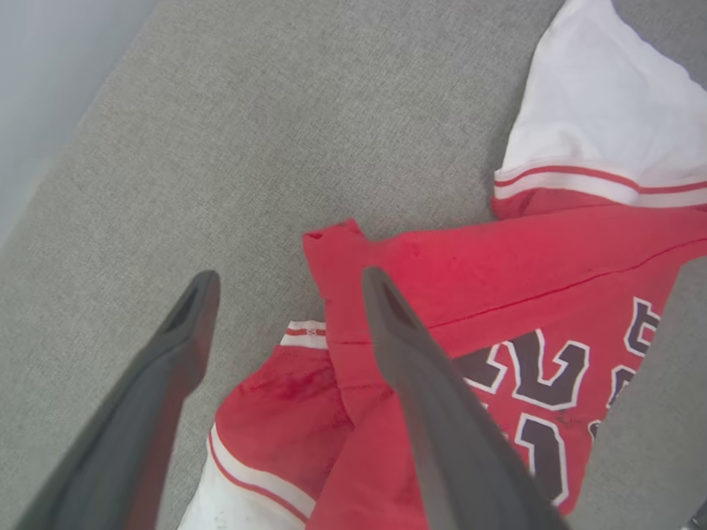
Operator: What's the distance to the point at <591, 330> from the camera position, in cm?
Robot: Roughly 20.1 centimetres.
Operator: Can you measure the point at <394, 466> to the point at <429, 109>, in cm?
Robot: ~20.0 centimetres
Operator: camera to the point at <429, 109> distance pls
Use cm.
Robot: Roughly 22.5 centimetres.
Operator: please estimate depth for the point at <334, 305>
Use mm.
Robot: Maybe 194 millimetres.
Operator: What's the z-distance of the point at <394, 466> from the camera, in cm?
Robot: About 17.4 centimetres from the camera.
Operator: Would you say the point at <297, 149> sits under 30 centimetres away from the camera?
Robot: yep
